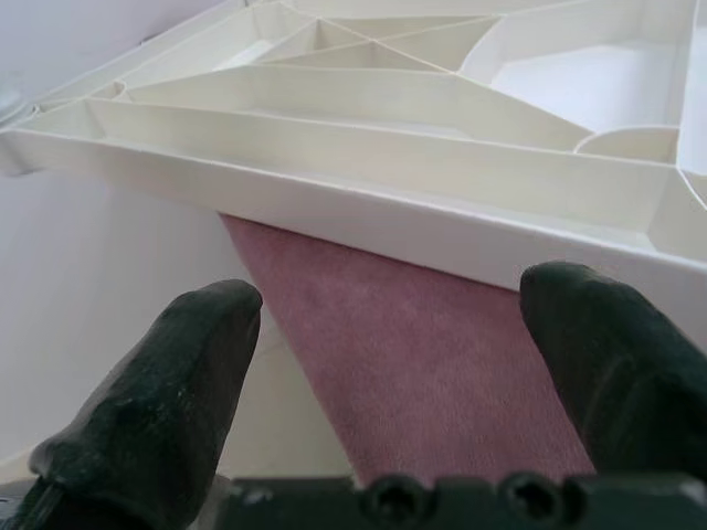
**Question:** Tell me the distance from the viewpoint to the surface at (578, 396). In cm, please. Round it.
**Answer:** Somewhere near 8 centimetres.

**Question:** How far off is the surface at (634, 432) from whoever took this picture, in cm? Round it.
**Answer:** Estimated at 7 centimetres.

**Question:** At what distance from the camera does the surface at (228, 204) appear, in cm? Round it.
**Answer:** About 20 centimetres from the camera.

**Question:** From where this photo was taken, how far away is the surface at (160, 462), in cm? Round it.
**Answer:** The depth is 6 centimetres.

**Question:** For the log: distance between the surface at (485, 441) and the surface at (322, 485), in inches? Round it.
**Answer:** It's about 4 inches.

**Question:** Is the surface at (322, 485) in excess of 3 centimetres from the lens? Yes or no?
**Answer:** Yes

